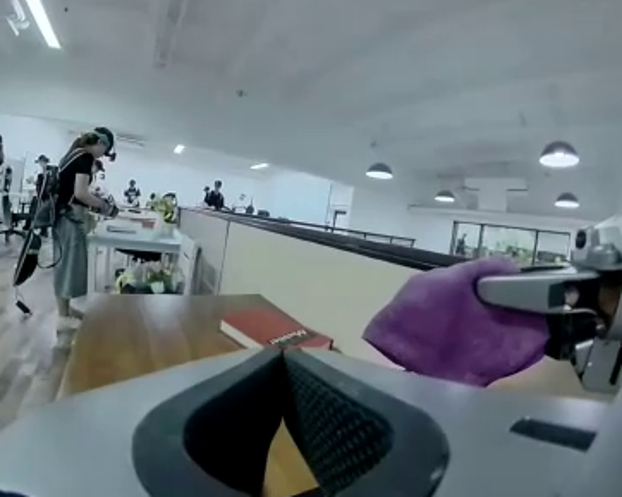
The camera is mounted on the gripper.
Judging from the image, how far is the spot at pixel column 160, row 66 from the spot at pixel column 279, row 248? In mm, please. My estimate is 4317 millimetres.
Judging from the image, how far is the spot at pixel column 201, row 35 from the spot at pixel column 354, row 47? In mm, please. My estimate is 2151 millimetres.
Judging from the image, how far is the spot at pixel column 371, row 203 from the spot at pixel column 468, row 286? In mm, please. My estimate is 5767 millimetres.
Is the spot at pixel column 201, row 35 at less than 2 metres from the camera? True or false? false
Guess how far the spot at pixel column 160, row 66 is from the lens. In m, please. Around 3.122 metres.
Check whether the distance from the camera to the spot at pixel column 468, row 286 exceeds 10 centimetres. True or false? true
